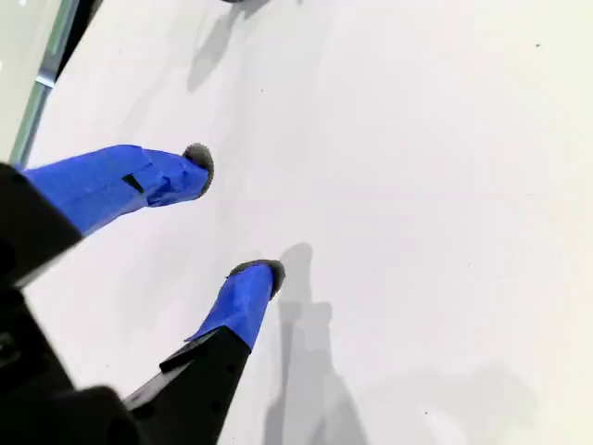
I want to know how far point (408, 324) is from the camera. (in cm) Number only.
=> 12.5
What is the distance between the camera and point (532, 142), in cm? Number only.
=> 11.3
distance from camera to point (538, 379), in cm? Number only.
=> 9.9
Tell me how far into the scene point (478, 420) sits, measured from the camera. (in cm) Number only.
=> 10.6
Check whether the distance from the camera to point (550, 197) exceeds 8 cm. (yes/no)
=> Yes.
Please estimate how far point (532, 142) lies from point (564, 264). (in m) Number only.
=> 0.034
